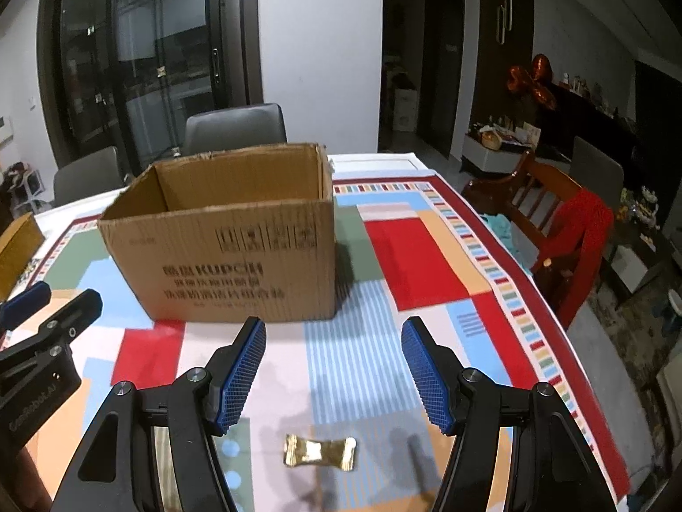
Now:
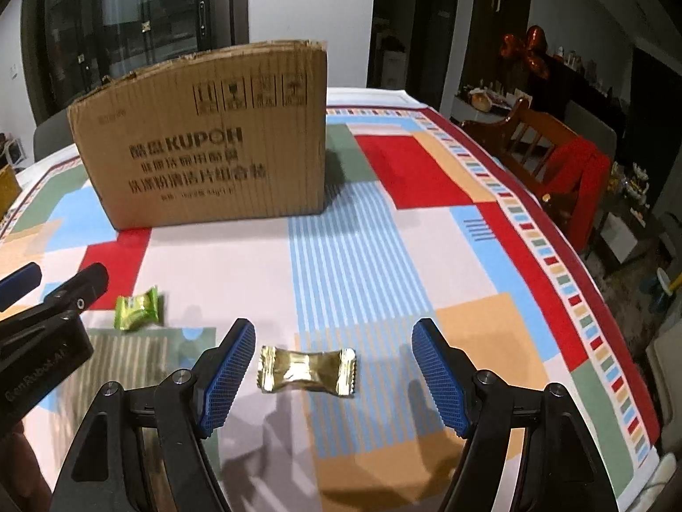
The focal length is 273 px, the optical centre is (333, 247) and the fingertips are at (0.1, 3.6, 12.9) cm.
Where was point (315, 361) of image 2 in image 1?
[326, 446]
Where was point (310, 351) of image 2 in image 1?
[322, 439]
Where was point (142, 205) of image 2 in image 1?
[176, 306]
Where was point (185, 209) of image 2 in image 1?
[215, 313]
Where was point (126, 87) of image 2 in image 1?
[153, 221]
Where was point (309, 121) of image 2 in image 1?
[319, 258]
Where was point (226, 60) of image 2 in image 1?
[243, 211]
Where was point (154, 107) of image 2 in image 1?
[181, 241]
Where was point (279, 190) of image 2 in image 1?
[296, 306]
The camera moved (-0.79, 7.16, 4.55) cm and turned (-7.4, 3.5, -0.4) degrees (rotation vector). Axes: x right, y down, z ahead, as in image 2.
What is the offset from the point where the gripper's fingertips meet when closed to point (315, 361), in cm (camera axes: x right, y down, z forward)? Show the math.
Match in image 1: (326, 446)
Lens distortion: too large to triangulate
Depth ≈ 15.8 cm
Right of the camera ≈ -1.1 cm
Down from the camera ≈ 7.0 cm
Offset = (right, down, depth) − fingertips = (-1.1, 7.0, 15.8) − (0.1, 3.6, 12.9) = (-1.2, 3.4, 2.9) cm
Between the fingers? no
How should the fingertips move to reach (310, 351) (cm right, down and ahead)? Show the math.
Match in image 1: (322, 439)
Lens distortion: too large to triangulate
Depth ≈ 16.7 cm
Right of the camera ≈ -1.5 cm
Down from the camera ≈ 6.7 cm
Offset = (right, down, depth) − fingertips = (-1.5, 6.7, 16.7) − (0.1, 3.6, 12.9) = (-1.6, 3.1, 3.8) cm
Between the fingers? no
